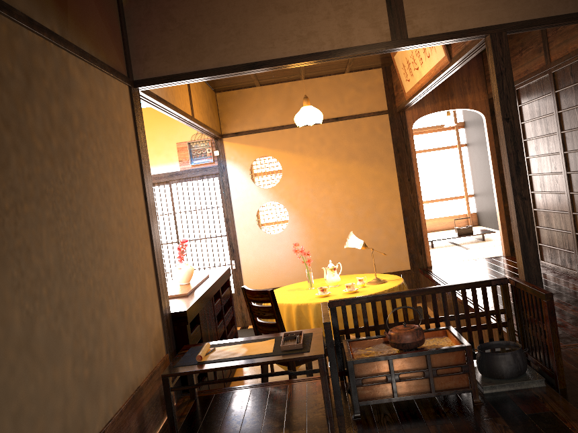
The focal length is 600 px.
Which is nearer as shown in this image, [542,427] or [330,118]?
[542,427]

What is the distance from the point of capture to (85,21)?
3.03m

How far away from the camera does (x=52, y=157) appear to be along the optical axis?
2421 millimetres

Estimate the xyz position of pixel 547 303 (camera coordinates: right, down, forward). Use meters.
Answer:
(1.34, 0.45, 3.13)

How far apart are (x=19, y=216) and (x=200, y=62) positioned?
1.96 meters

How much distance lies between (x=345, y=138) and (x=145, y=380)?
4978 mm

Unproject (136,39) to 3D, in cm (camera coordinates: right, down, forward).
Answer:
(-98, -113, 374)

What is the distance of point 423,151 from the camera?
11.7 m

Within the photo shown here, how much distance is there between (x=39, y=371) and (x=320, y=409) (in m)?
1.70

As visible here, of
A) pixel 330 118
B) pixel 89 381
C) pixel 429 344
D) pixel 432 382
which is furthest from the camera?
pixel 330 118

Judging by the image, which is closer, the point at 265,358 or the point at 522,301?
the point at 265,358

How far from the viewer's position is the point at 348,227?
25.1ft

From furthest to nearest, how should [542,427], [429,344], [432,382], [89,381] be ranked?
[429,344] > [432,382] > [542,427] > [89,381]

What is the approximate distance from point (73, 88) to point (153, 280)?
1.36 m

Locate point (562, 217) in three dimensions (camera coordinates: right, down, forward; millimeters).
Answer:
(2687, 11, 5918)

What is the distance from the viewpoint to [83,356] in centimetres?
248

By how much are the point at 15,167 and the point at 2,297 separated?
18.8 inches

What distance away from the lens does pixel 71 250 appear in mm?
2494

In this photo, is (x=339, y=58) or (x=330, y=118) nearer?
(x=339, y=58)

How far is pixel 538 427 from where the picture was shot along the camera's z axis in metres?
2.74

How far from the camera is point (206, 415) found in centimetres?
347

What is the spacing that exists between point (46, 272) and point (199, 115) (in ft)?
13.4

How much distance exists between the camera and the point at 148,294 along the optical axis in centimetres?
351
